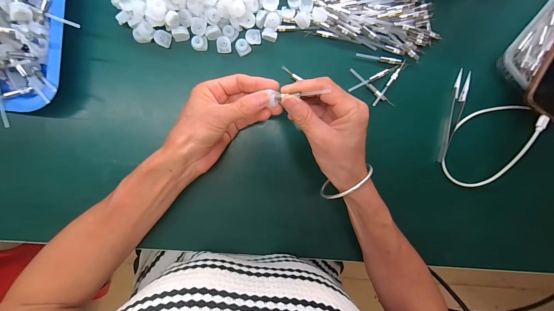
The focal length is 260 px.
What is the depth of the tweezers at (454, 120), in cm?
34.8
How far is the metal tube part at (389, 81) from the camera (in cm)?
33.6
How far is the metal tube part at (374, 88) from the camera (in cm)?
33.6
